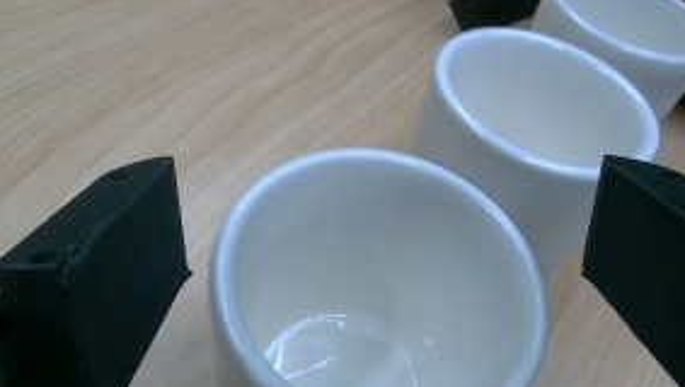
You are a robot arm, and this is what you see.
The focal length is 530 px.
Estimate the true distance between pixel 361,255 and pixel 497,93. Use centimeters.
7.4cm
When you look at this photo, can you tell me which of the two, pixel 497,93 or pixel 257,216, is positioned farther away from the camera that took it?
pixel 497,93
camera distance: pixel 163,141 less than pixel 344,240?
no
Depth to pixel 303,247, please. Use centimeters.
12.8cm
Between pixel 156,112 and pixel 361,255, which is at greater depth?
pixel 156,112
